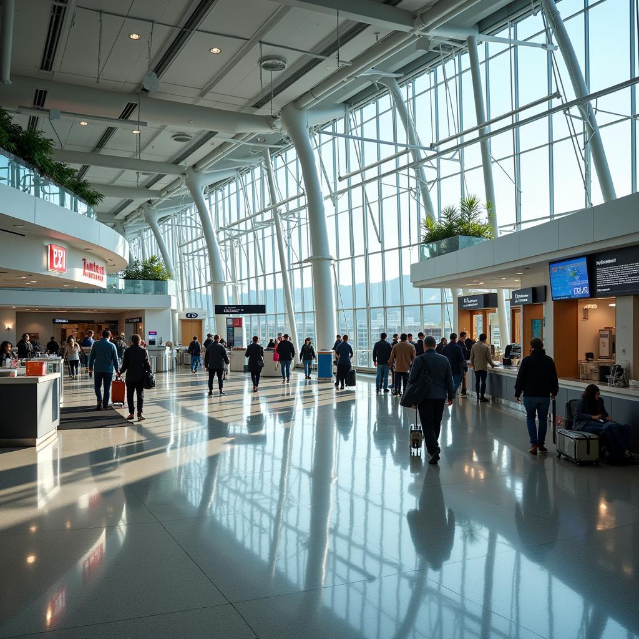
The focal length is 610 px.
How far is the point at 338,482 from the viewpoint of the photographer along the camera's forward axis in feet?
22.4

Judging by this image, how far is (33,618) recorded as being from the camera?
3551 millimetres

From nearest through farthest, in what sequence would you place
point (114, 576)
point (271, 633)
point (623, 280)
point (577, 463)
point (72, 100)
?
point (271, 633) → point (114, 576) → point (577, 463) → point (623, 280) → point (72, 100)

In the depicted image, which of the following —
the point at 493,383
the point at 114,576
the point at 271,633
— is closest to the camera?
the point at 271,633

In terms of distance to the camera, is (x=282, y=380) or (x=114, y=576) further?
(x=282, y=380)

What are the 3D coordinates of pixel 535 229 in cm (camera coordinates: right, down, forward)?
(414, -172, 1177)

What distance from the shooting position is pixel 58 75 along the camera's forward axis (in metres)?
18.1

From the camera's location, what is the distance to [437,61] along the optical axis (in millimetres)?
20031

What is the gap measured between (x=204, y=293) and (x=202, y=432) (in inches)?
1300

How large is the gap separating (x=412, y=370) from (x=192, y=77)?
14395 mm

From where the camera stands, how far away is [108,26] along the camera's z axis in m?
15.3

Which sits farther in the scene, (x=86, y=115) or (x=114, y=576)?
(x=86, y=115)

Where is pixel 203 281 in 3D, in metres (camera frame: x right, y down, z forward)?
(-7.95, -2.59, 42.19)

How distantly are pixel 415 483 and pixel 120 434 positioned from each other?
561cm

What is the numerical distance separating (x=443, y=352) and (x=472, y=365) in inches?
38.6

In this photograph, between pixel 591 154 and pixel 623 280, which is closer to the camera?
pixel 623 280

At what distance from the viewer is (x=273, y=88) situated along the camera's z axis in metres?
19.7

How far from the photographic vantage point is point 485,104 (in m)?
18.8

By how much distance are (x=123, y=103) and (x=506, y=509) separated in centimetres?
1776

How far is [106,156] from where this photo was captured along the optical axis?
1072 inches

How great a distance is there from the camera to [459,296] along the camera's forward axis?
741 inches

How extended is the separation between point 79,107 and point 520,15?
1336 centimetres

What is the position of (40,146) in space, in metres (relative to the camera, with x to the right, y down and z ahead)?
(-6.87, -4.26, 15.12)
